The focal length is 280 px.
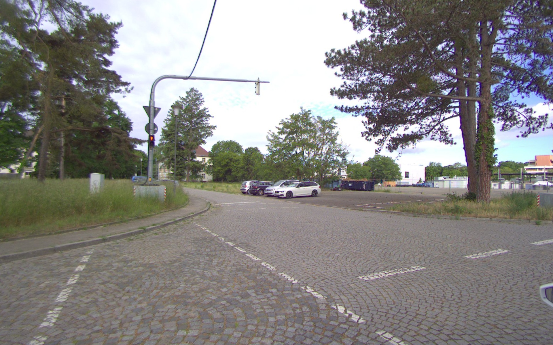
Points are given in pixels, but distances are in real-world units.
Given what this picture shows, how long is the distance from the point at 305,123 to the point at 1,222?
32.0 meters

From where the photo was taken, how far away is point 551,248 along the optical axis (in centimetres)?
637

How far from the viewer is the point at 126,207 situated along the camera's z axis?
10.7m

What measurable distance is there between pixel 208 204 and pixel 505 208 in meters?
15.0

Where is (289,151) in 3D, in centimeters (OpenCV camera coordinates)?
(151, -297, 3763)

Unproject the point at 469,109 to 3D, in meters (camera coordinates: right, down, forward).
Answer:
(12.34, -4.02, 18.29)

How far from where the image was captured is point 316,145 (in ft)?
127

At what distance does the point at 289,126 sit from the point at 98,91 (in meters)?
26.5

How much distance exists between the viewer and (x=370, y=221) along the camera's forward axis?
397 inches

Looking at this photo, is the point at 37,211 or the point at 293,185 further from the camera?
the point at 293,185

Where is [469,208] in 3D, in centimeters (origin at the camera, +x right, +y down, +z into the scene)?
(879, 151, 1308)

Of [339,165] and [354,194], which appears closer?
[354,194]

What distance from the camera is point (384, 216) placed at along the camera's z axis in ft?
38.2

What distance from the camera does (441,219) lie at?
36.4 feet

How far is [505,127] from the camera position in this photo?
22.0 meters

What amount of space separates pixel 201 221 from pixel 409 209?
9777 millimetres

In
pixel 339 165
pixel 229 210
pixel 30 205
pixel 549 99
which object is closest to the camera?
pixel 30 205

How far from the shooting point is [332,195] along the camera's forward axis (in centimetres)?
2464

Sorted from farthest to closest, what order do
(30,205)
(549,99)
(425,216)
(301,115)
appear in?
(301,115) → (549,99) → (425,216) → (30,205)

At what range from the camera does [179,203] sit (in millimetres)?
14783

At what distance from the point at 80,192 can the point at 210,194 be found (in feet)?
50.6

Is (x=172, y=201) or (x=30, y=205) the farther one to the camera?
(x=172, y=201)

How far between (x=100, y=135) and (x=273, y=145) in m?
18.6
